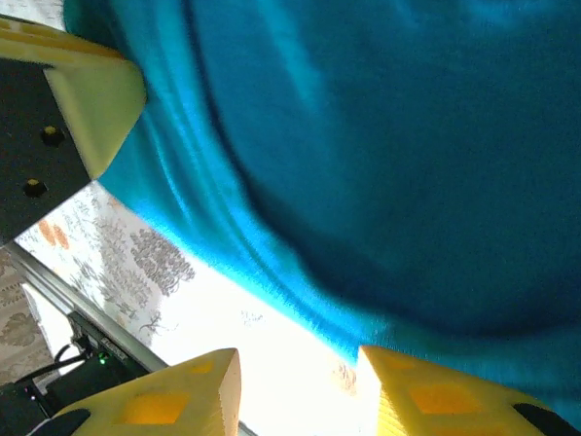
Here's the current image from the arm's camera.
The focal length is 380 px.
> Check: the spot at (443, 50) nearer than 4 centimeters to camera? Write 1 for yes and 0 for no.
0
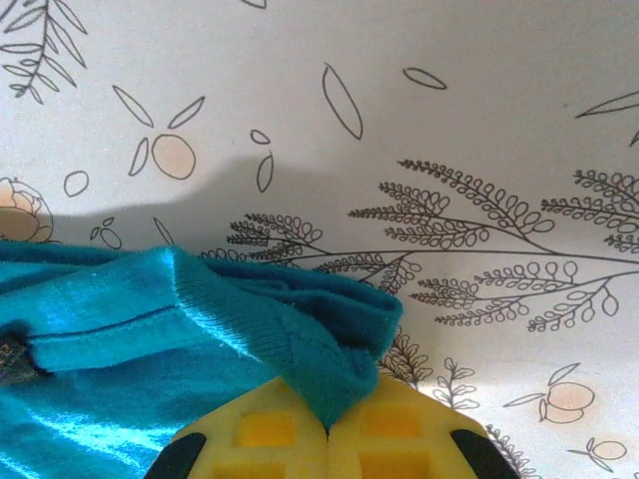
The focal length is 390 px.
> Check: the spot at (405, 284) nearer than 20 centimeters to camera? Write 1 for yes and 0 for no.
1
